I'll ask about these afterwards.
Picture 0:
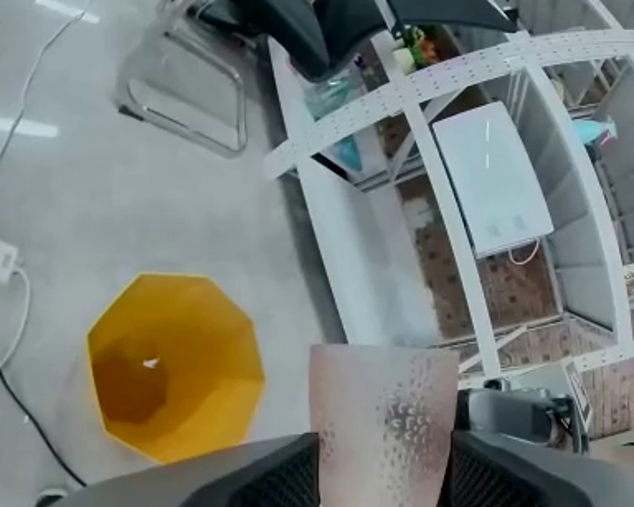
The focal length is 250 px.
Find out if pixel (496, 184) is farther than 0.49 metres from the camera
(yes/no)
Yes.
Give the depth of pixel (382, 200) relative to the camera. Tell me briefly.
Roughly 1.52 metres from the viewpoint.
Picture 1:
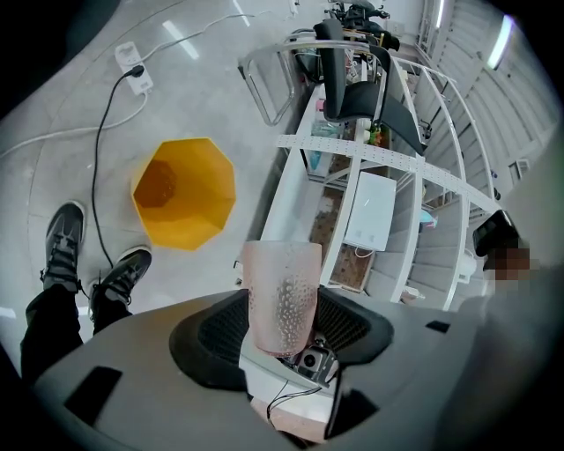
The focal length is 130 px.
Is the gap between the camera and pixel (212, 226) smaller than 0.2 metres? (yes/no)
No.
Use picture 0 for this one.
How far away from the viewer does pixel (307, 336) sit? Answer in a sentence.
The camera is 0.84 metres from pixel (307, 336).
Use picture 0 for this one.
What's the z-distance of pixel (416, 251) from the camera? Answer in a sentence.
It's 1.40 metres away.
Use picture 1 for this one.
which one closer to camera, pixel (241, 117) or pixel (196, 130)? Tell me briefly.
Should be pixel (196, 130).
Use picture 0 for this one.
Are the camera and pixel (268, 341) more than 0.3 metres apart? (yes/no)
Yes.
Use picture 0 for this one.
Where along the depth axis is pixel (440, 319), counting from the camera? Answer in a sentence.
I'd estimate 1.27 metres.
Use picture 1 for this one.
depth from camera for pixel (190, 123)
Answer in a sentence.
Pixel (190, 123) sits about 0.36 metres away.
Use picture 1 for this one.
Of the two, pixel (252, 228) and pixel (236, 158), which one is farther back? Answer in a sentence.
Pixel (252, 228) is farther.
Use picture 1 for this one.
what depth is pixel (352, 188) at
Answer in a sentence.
It's about 0.77 metres away.
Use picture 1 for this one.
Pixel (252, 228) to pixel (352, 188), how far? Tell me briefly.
About 0.72 metres.
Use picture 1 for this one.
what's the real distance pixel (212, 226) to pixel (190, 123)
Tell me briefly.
Around 0.42 metres, point to point.
